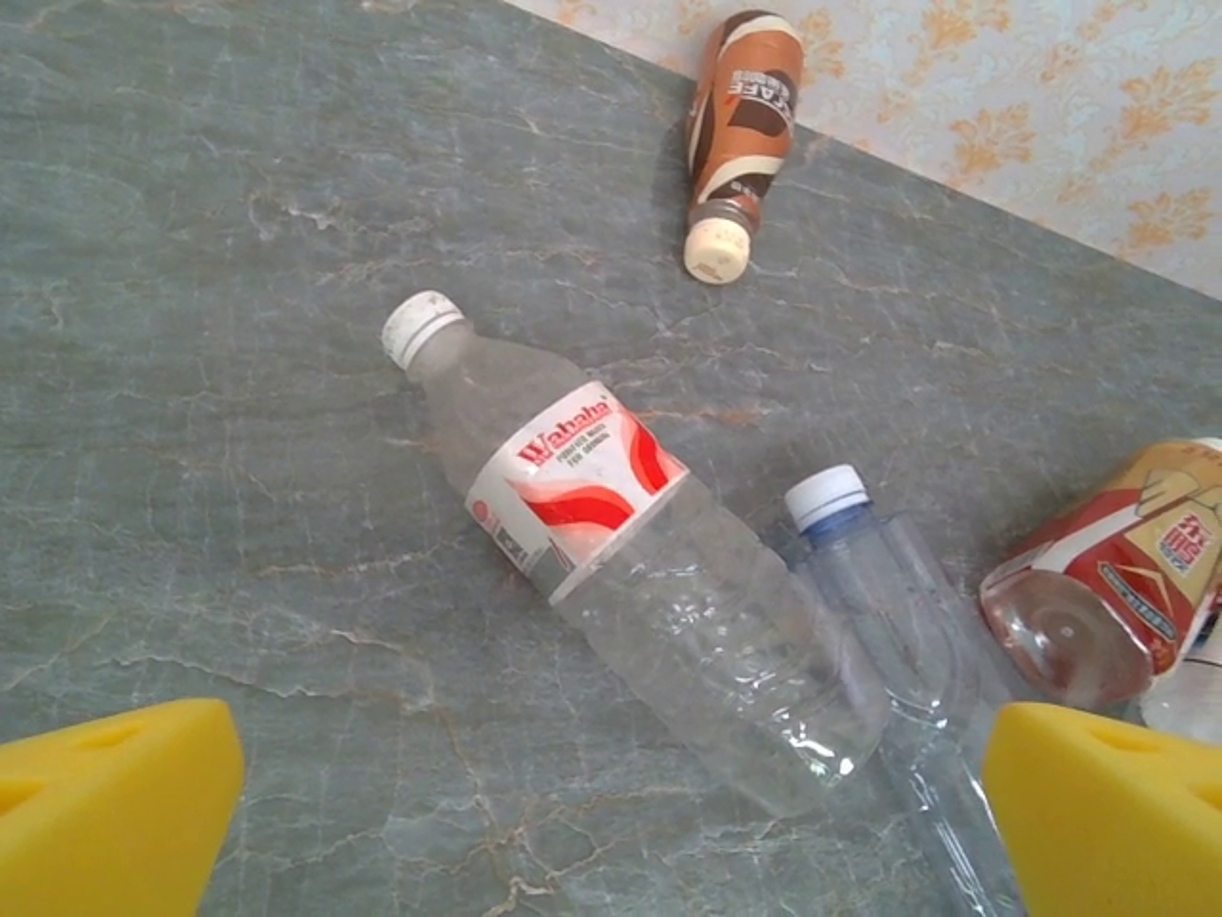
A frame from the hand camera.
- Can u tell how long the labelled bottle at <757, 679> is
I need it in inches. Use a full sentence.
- The overall length of the labelled bottle at <757, 679> works out to 8.9 in.
